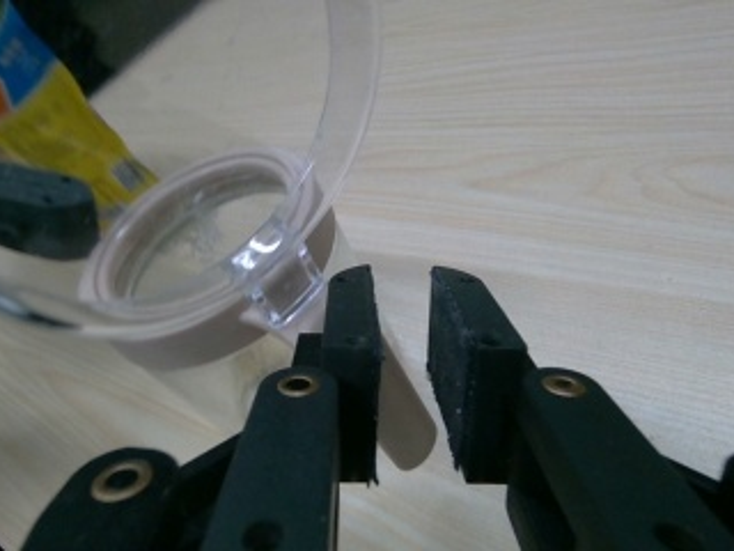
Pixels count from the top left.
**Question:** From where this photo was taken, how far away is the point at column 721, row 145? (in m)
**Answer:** 0.226

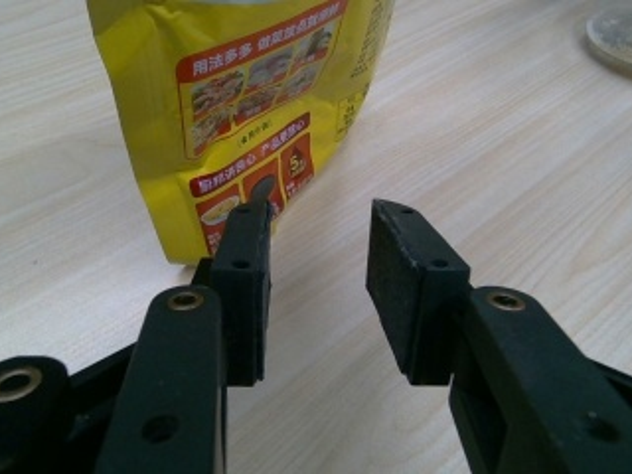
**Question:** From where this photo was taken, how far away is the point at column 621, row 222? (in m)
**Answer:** 0.209

